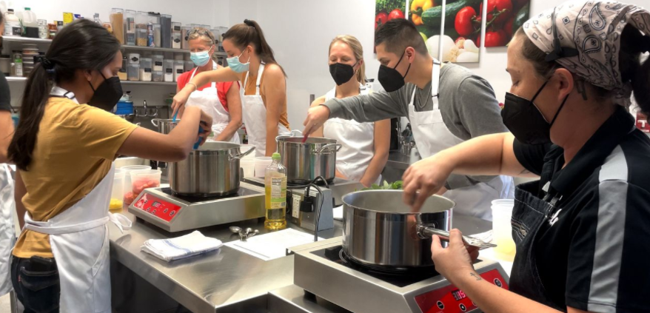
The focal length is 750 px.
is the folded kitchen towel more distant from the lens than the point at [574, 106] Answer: Yes.
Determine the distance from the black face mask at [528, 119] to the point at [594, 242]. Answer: Around 32 centimetres, point to point.
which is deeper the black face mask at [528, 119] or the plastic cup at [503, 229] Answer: The plastic cup, I'd say.
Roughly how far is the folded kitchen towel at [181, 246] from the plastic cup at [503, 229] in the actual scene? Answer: I'd say 90 centimetres.
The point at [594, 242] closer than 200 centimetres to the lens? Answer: Yes.
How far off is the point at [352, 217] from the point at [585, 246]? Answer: Roughly 54 centimetres.
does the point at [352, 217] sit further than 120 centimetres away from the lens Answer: Yes.
